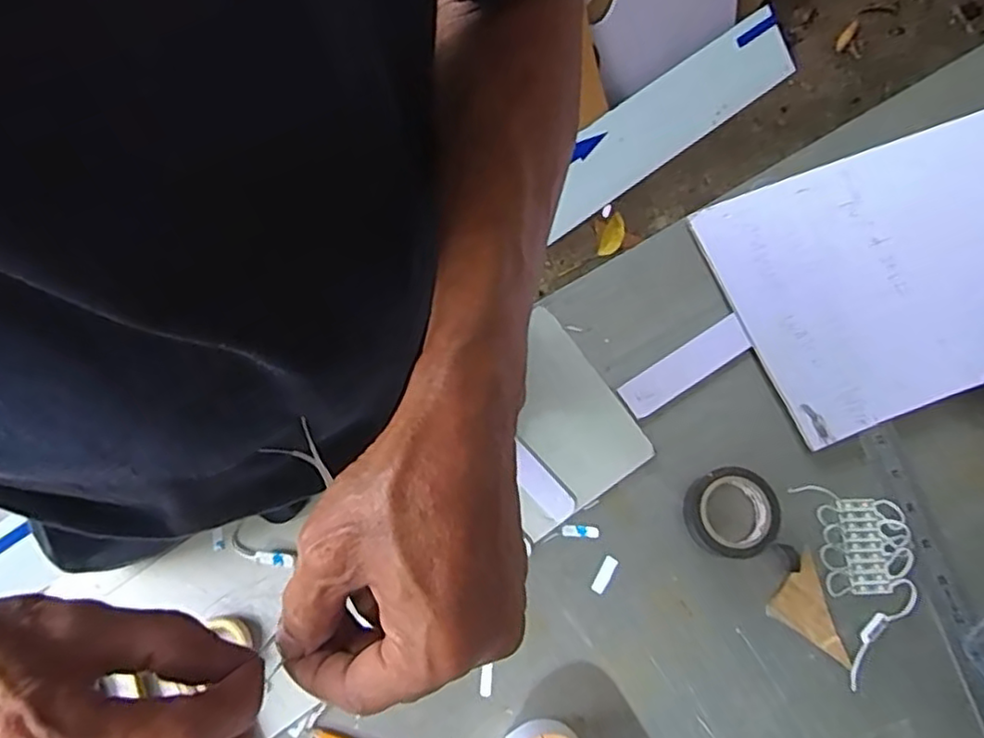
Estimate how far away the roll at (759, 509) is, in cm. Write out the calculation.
Edge pixels: (682, 511), (781, 511)
Physical span ≈ 6.8 cm
Apparent span = 781 - 682 = 99 px
Focal length ≈ 670 px
Distance = focal length · physical span / apparent span = 670 · 6.8 / 99 = 46.0 cm
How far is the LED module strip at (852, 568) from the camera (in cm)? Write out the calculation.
Edge pixels: (793, 488), (858, 690)
Physical span ≈ 14.5 cm
Apparent span = √((858 - 793)² + (690 - 488)²) = 212 px
Distance = focal length · physical span / apparent span = 670 · 14.5 / 212 = 45.8 cm
